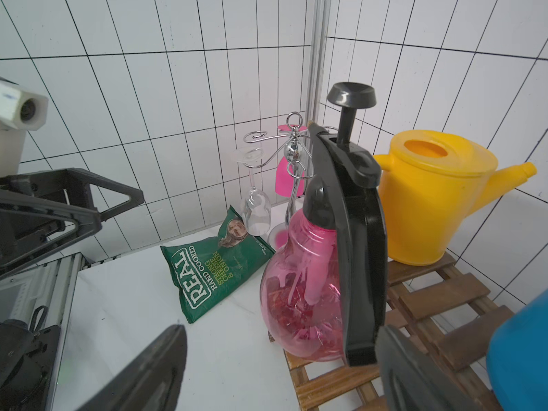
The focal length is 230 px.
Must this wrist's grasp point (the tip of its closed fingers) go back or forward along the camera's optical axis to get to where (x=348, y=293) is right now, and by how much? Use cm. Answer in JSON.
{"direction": "forward", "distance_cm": 6.5}

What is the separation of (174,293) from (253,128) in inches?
18.47

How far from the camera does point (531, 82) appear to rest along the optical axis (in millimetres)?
307

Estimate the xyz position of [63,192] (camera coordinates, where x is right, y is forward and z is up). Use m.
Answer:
(-0.221, 0.251, 0.013)

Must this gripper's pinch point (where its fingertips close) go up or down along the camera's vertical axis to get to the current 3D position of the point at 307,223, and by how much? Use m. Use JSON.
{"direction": "up", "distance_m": 0.034}

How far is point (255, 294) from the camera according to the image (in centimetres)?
54.9

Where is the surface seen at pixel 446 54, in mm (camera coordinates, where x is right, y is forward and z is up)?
(301, 389, 245)

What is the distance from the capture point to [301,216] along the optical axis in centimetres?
24.0

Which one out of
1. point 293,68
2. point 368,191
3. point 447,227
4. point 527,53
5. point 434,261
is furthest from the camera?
point 293,68

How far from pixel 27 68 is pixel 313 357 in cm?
65.1

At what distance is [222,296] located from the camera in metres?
0.535

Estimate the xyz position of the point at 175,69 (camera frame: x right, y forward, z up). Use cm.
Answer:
(-22.4, 53.2, 28.9)

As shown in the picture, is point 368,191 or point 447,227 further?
point 447,227

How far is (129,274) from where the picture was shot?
1.963 feet

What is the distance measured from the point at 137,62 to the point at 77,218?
1.459ft

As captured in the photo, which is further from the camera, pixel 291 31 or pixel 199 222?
pixel 199 222

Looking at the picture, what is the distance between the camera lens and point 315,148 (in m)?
0.213

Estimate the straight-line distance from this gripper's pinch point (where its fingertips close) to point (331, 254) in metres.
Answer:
0.131

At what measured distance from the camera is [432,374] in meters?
0.066

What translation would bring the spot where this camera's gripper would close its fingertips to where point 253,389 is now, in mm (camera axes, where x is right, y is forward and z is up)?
(-39, 311, -252)

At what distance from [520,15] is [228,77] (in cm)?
54.1

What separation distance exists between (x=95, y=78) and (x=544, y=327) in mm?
703

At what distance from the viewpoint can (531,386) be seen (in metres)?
0.139

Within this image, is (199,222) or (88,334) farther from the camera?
(199,222)

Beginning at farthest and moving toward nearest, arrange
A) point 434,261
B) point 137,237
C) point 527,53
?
1. point 137,237
2. point 527,53
3. point 434,261

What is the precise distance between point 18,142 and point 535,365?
427 mm

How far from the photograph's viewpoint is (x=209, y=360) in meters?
0.444
